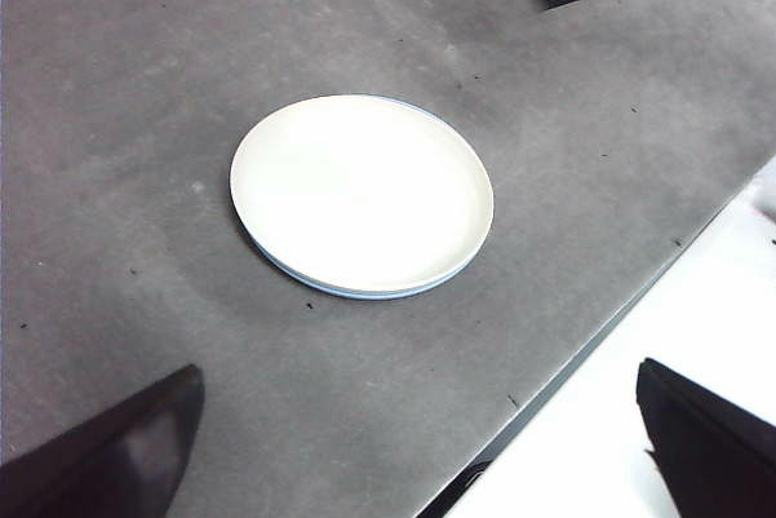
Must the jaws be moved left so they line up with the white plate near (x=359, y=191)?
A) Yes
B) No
A
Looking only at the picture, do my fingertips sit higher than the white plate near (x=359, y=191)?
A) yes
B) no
B
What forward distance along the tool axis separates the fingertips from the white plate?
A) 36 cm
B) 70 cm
A
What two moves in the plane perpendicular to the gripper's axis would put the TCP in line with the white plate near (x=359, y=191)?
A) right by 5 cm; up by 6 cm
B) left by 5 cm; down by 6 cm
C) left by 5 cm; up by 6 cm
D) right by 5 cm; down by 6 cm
B
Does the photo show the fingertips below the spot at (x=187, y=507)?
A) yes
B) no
B
